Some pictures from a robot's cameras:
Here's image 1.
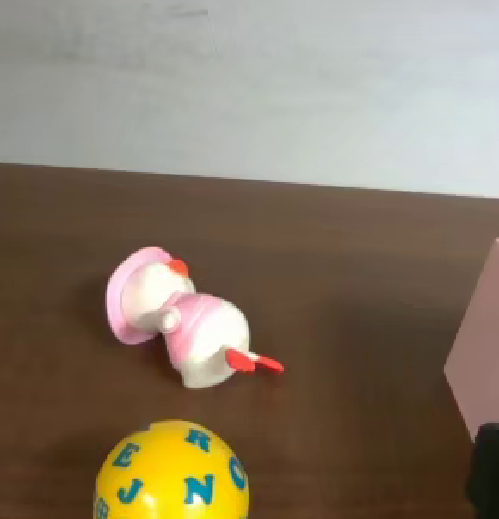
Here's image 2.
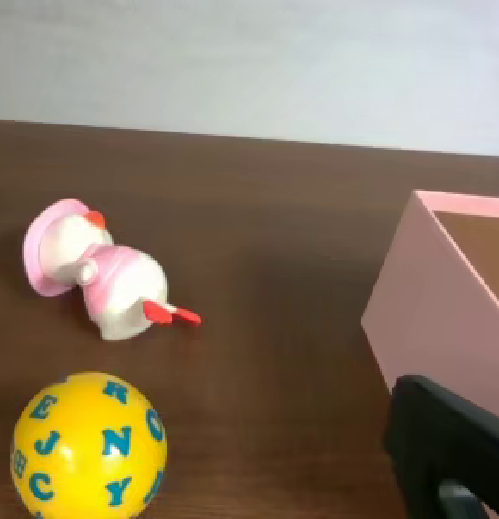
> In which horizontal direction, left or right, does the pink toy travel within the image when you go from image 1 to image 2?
Left
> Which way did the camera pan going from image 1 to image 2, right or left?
Right
